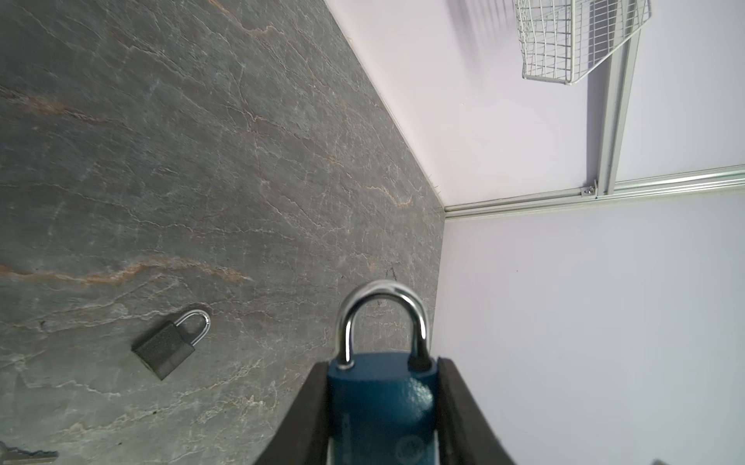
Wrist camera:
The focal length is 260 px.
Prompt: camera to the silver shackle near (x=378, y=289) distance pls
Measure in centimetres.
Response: 8.7 centimetres

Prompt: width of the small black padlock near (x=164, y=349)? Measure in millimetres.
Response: 31 millimetres

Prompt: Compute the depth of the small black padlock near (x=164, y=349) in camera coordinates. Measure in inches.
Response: 7.9 inches

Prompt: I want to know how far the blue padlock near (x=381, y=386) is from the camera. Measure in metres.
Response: 0.077 metres

